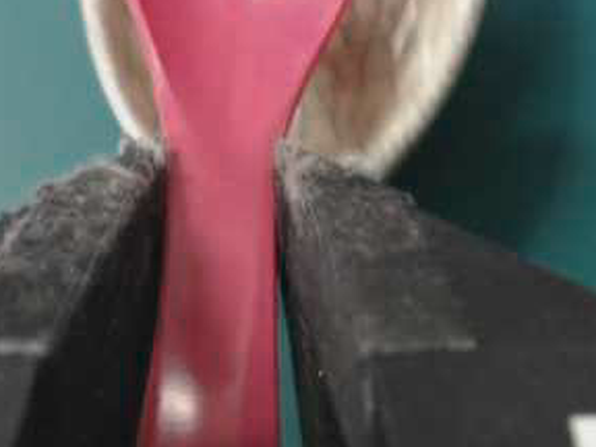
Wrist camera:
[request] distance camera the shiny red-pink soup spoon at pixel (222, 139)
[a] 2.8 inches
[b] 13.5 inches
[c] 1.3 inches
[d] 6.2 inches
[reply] d
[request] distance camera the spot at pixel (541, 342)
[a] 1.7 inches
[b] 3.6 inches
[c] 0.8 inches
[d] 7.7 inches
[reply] b
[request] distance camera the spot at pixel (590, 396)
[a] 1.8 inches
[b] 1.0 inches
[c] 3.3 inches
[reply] c
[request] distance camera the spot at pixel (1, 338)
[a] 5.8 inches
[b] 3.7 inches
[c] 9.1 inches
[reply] b
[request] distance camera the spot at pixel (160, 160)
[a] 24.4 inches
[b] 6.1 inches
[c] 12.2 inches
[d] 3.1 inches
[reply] b
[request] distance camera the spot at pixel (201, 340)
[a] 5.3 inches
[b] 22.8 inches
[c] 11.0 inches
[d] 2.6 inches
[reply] a
